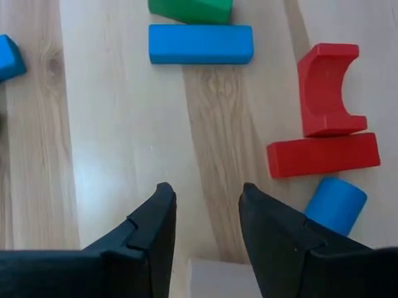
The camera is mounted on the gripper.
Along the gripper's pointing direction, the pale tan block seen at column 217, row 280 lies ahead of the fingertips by 48 mm.
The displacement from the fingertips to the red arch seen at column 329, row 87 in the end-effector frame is 97 mm to the right, 33 mm up and 103 mm forward.
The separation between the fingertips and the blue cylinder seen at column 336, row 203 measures 107 mm.
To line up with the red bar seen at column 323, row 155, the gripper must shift right.
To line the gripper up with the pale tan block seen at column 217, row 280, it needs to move 15 mm to the right.
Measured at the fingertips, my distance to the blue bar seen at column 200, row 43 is 127 mm.
